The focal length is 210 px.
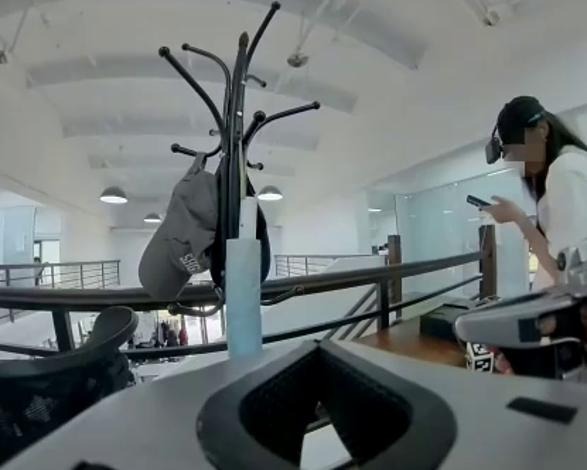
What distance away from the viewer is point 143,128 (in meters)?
3.408

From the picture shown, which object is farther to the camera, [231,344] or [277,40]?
[277,40]

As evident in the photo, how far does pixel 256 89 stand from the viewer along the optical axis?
3.081m

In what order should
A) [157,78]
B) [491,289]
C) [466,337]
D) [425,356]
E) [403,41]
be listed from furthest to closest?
[157,78] → [403,41] → [491,289] → [425,356] → [466,337]

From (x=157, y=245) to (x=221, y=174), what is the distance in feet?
0.610

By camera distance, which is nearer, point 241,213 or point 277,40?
point 241,213

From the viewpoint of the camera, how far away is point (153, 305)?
26.80 inches

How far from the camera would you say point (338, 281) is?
942 mm

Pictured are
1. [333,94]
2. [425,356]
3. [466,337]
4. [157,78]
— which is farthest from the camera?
[333,94]

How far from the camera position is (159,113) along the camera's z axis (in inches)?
130.32

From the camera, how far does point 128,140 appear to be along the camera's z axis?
11.656 ft

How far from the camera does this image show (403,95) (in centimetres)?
255.9

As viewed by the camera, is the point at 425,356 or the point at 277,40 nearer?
the point at 425,356

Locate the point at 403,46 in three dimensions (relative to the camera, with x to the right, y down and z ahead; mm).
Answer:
(1430, -2585, 2083)

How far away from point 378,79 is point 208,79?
2649mm

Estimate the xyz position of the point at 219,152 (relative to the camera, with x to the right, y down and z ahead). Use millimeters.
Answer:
(-164, -181, 446)

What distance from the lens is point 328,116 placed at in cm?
375.7

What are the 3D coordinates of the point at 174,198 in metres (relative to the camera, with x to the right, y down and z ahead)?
(-0.220, -0.065, 0.370)

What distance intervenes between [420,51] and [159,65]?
3.756m

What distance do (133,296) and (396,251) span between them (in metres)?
3.251

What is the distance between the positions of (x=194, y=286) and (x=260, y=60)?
10.536 ft

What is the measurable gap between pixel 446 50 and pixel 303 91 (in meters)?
2.242

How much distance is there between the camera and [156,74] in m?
2.434
